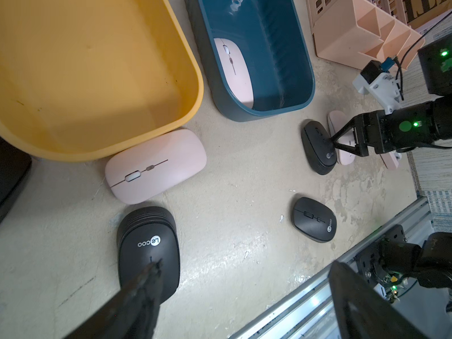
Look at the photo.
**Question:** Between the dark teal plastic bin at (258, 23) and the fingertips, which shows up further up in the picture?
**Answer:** the dark teal plastic bin at (258, 23)

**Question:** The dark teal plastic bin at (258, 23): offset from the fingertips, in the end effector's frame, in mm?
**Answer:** right by 12; up by 144; forward by 350

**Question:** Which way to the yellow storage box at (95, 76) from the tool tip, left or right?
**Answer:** left

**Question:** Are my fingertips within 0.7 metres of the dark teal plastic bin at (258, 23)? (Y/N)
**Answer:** Y

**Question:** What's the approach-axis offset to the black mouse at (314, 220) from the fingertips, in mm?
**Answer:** 181

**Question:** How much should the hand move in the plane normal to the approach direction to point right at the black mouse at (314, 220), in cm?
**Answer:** right by 10.5; down by 13.3

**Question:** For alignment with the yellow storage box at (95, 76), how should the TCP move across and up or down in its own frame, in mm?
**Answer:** left by 175; up by 73

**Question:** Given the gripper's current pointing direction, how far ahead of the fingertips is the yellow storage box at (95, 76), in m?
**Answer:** 0.170

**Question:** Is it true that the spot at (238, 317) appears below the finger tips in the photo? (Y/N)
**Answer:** Y

